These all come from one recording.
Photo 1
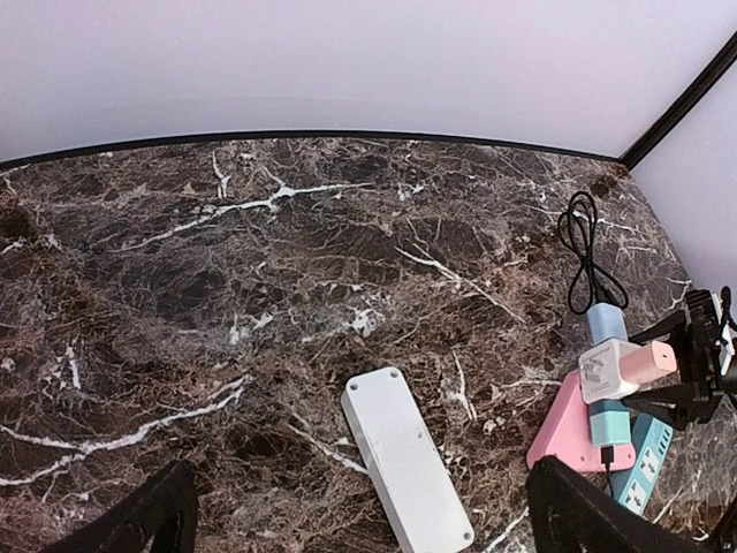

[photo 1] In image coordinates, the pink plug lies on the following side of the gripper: right.
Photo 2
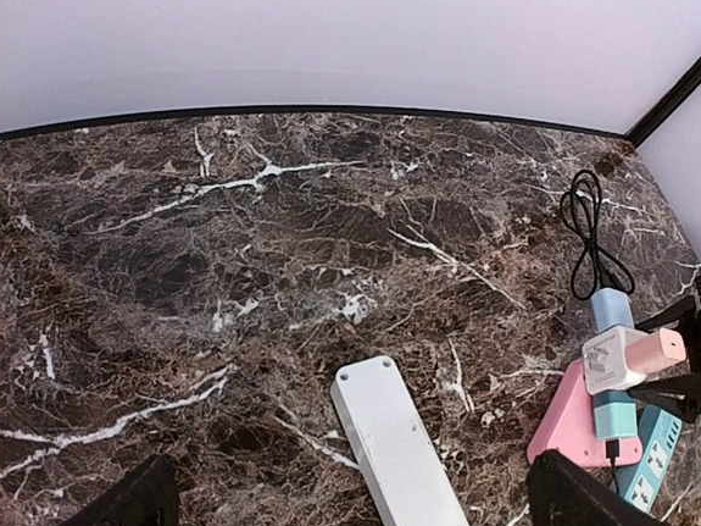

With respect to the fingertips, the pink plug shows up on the right side of the frame.
